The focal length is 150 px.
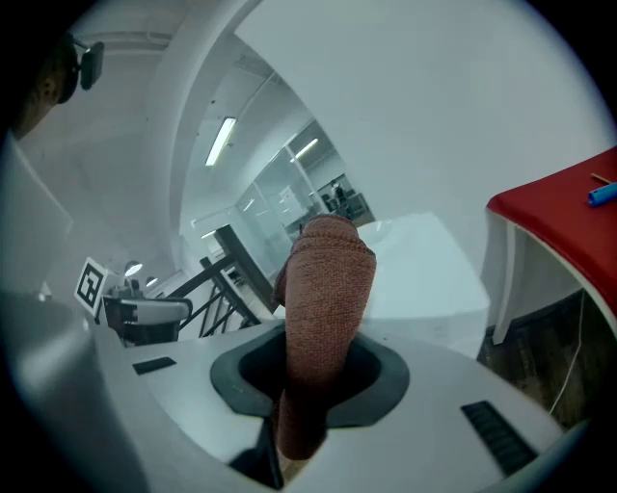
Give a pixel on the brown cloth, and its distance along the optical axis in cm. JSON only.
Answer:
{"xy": [327, 290], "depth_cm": 6.7}

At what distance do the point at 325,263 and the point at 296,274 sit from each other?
1.6cm

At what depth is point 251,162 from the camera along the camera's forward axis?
2807mm

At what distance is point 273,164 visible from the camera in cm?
283.8

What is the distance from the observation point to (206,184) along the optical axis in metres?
3.02

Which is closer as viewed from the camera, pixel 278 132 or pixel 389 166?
pixel 389 166

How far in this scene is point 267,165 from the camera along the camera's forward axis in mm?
2769

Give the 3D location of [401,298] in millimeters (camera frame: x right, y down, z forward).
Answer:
(86, 48, 122)

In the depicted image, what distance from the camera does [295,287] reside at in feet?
0.23

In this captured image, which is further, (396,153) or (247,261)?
(247,261)

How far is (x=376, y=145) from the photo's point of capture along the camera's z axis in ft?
1.24

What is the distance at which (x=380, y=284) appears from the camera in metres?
0.15

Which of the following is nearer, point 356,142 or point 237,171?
point 356,142

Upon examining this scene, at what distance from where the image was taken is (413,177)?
1.217 ft

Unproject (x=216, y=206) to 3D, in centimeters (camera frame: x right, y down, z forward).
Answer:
(-254.8, -113.3, 339.8)

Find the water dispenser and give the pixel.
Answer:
(424, 274)

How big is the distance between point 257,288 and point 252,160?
2.85 meters

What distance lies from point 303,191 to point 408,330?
3081mm

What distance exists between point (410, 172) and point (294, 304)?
0.51 m
